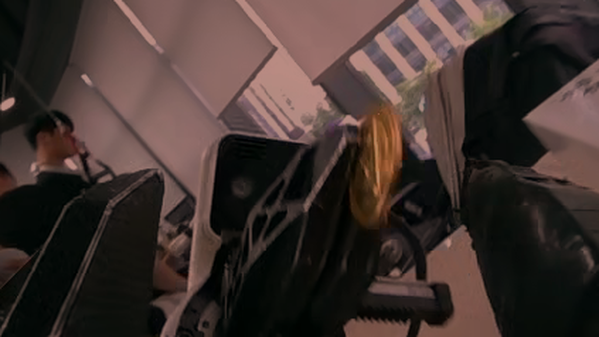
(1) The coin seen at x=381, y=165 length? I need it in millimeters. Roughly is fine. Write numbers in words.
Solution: Twenty-three millimetres
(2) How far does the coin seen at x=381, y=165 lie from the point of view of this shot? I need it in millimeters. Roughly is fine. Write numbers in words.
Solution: Ninety-one millimetres
